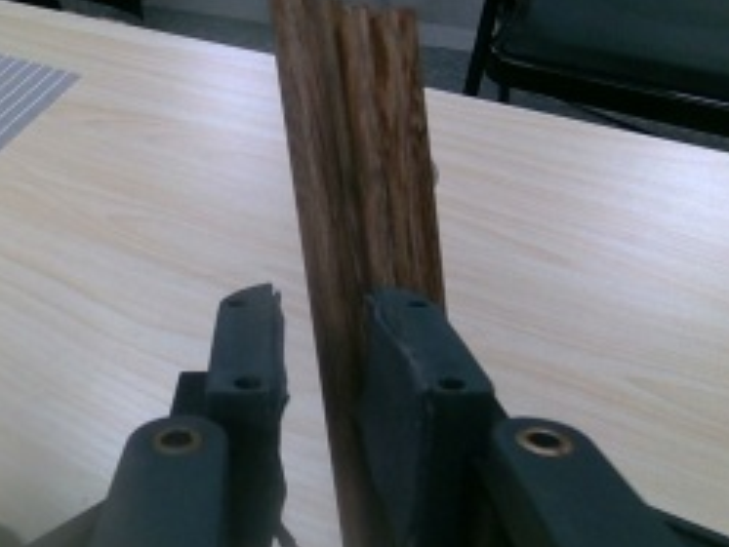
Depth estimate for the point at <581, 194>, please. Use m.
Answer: 0.369m, roughly.
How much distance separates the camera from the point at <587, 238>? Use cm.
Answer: It's about 34.8cm away.
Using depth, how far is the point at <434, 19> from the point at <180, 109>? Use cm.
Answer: Roughly 141.9cm in a straight line.
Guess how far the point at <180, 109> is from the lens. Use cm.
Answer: Depth: 41.7cm.
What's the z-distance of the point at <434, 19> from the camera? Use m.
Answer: Maybe 1.696m.
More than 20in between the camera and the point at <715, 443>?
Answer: no
